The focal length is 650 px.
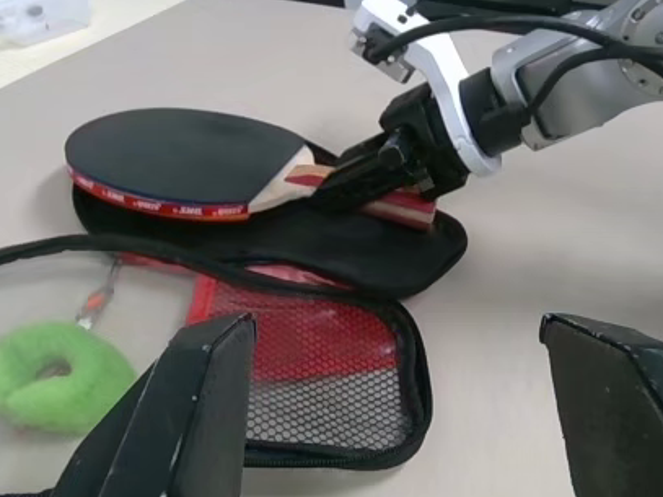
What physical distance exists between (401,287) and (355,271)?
0.090 feet

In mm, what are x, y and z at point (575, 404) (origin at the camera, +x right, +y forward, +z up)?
(36, 91, -23)

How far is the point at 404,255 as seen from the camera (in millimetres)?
379

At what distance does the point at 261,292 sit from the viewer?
352mm

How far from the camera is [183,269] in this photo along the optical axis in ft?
1.255

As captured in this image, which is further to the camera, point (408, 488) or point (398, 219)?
point (398, 219)

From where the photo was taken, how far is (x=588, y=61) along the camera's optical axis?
0.308 m

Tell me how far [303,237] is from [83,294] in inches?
5.19

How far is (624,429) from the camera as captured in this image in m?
0.073

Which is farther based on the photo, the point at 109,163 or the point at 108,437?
the point at 109,163

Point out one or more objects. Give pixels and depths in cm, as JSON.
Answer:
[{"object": "case", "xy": [318, 235], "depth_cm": 39.3}]

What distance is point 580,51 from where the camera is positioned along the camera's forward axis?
311 millimetres

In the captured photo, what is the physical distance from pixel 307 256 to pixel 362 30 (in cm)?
12.9

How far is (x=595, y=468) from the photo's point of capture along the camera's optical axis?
3.22 inches

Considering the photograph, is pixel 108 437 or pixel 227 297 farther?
pixel 227 297

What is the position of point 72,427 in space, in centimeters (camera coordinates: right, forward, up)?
(-11.6, 28.5, -8.1)

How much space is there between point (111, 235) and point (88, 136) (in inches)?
4.31

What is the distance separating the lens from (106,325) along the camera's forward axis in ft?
1.136
